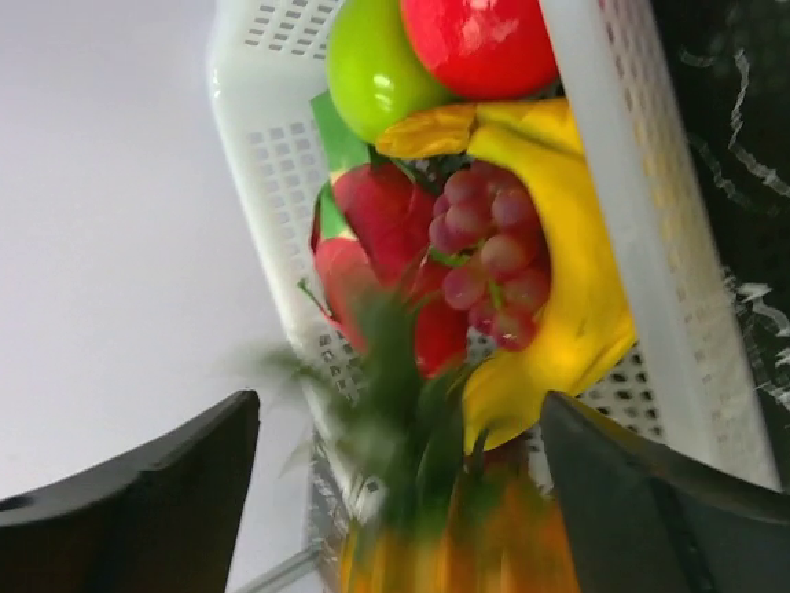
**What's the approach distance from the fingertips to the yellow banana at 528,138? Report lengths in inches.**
Around 4.0 inches forward.

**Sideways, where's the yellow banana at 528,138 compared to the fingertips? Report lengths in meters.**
Something like 0.047 meters right.

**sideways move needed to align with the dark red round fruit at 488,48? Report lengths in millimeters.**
For the dark red round fruit at 488,48: 31 millimeters right.

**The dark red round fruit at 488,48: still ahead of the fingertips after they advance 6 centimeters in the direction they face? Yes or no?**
Yes.

